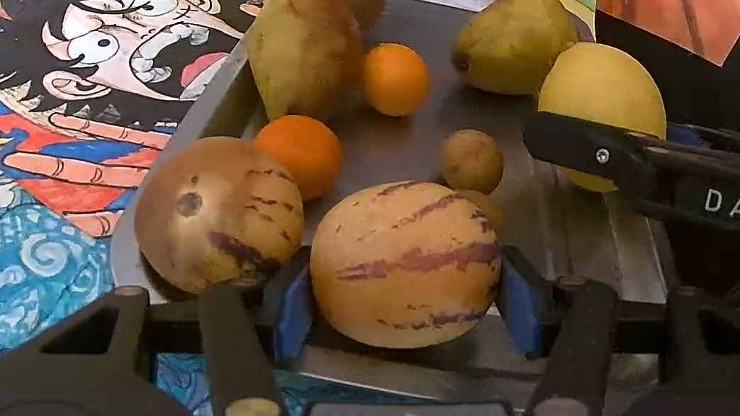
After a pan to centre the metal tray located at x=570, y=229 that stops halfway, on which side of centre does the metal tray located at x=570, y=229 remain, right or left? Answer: right
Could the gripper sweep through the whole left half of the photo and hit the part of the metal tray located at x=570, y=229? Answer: no
